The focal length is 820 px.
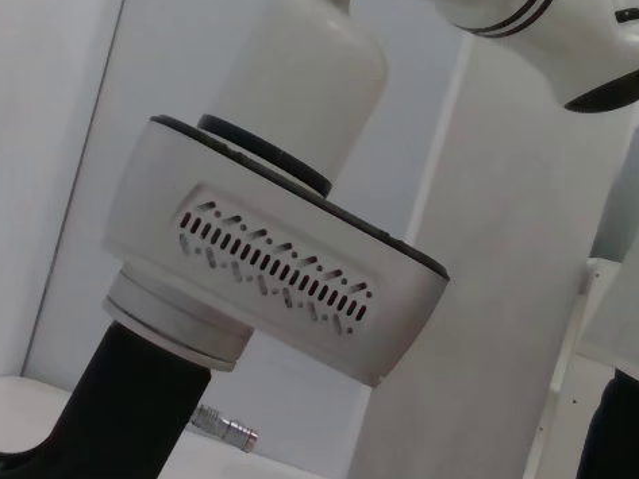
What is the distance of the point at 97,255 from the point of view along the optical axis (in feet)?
3.038

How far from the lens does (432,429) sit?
1.861 meters

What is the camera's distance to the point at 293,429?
89.7cm

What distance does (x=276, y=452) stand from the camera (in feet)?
2.947

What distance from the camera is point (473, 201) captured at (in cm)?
188.0

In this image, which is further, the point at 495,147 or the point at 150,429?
the point at 495,147

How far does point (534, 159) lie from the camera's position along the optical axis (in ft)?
6.250

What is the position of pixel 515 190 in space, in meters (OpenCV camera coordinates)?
(0.445, -0.110, 1.893)

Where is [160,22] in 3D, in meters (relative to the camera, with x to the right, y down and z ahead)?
(-0.178, -0.244, 0.926)

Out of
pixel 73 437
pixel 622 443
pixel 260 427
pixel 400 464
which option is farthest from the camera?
pixel 400 464

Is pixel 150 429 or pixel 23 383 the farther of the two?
pixel 23 383

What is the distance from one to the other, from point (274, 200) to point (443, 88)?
2.052 ft

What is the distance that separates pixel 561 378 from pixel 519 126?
0.583 m

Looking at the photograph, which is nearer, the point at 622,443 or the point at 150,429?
the point at 150,429

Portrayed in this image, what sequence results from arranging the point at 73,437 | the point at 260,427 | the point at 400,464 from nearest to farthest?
the point at 73,437 → the point at 260,427 → the point at 400,464

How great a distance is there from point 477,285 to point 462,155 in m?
0.297

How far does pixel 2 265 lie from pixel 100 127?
196 mm

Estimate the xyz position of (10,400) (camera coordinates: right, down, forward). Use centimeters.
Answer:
(-31.6, 16.4, 83.4)

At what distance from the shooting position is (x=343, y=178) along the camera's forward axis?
2.943ft

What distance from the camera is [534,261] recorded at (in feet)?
6.200

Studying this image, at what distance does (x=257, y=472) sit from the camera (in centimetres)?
83.8

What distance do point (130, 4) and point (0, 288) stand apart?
0.347m

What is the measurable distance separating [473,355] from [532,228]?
319mm
